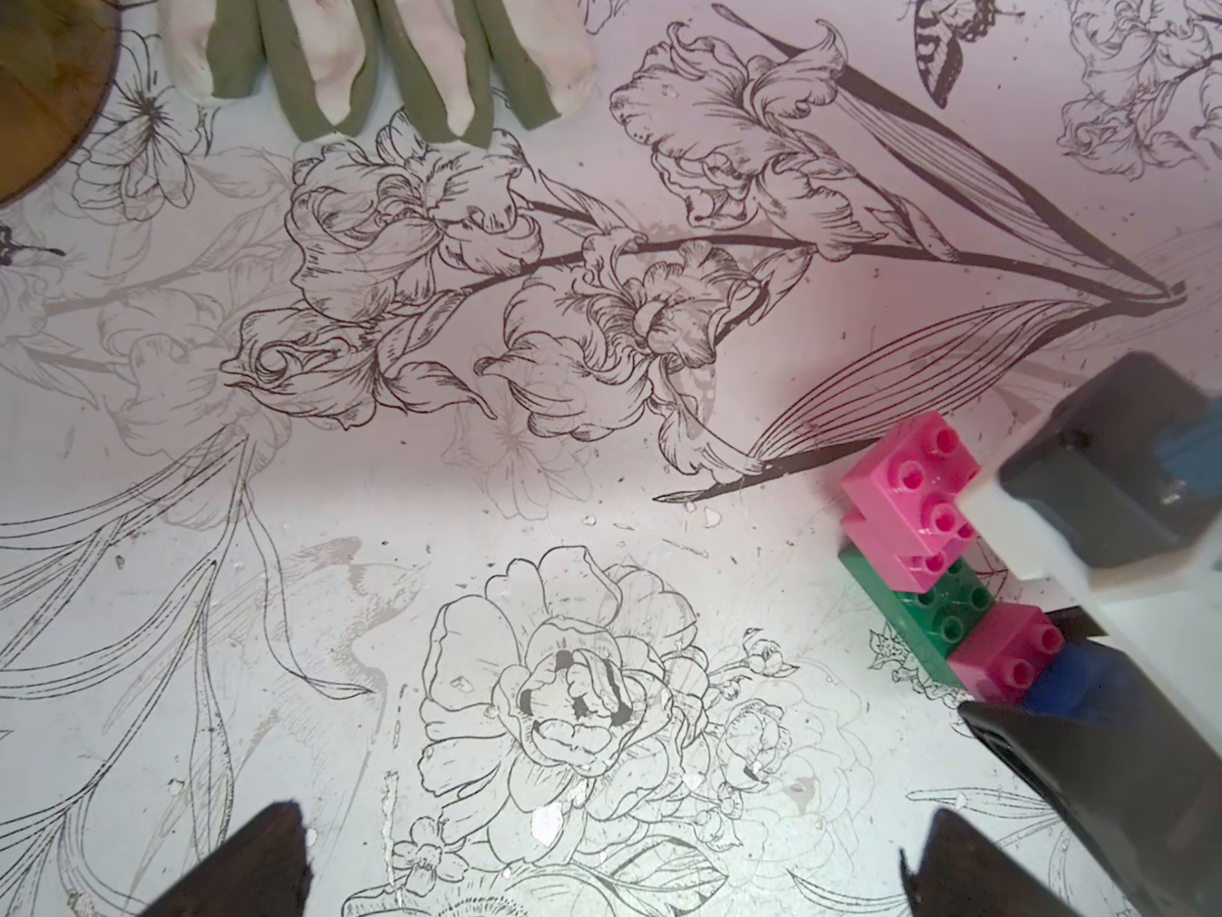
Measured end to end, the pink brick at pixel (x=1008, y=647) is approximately 1.4 inches.
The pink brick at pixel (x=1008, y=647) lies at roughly 8.3 inches from the camera.
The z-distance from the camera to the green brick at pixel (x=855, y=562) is 9.5 inches.
